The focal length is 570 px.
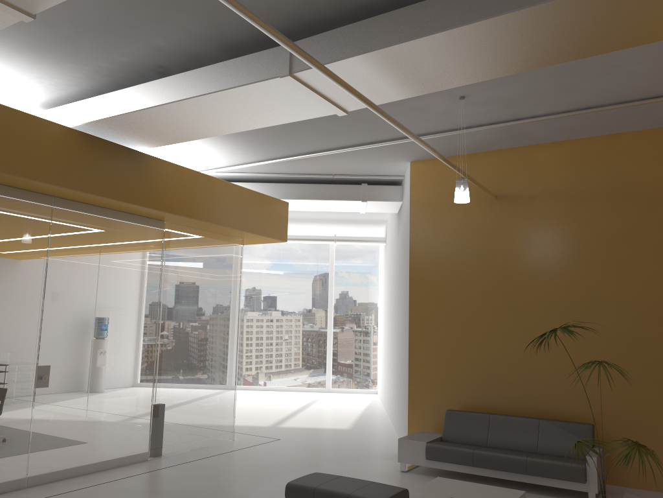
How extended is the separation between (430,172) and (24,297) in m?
5.85

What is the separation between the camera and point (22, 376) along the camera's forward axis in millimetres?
6369

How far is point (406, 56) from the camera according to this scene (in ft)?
15.3

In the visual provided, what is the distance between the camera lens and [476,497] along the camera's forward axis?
5.93m

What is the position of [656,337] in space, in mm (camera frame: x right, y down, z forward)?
(4010, 1091, 7091)

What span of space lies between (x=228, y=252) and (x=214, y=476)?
3580 mm

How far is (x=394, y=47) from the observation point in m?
4.52

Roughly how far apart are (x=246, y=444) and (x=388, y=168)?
499 centimetres

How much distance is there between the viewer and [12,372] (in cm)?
627

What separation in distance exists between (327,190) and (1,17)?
647 cm

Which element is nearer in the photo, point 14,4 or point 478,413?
point 14,4

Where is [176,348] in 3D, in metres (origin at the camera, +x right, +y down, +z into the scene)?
(-2.24, 1.43, 8.29)

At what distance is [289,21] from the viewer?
5.07 meters

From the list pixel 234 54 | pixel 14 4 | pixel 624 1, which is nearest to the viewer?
pixel 624 1

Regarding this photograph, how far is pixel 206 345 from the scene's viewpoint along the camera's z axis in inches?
347

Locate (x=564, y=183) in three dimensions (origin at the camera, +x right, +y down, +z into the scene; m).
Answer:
(3.21, -0.90, 7.89)

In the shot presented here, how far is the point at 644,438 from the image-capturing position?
23.0 feet

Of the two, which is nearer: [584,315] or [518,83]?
[518,83]

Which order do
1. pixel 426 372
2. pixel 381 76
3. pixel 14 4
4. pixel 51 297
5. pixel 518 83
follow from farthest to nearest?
pixel 426 372
pixel 51 297
pixel 518 83
pixel 381 76
pixel 14 4

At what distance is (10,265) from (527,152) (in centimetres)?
680

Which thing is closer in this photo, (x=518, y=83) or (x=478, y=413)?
(x=518, y=83)

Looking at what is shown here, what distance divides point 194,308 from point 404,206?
153 inches

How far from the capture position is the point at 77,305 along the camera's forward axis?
275 inches
